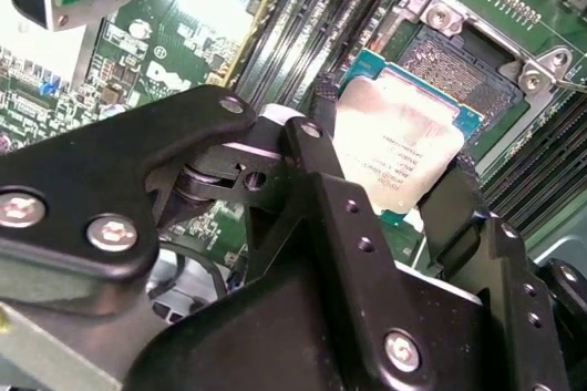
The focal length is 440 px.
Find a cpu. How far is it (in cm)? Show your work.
Pixel: (400, 143)
Edge pixels: (337, 103), (442, 173)
Apparent span = √((442 − 337)² + (173 − 103)²) = 126 px
Physical span ≈ 4.3 cm
Depth = focal length × physical span / apparent span = 440 × 4.3 / 126 = 15.0 cm
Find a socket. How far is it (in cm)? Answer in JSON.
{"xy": [463, 64], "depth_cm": 17.5}
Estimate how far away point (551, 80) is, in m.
0.174
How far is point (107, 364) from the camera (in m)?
0.056
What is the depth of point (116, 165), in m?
0.072
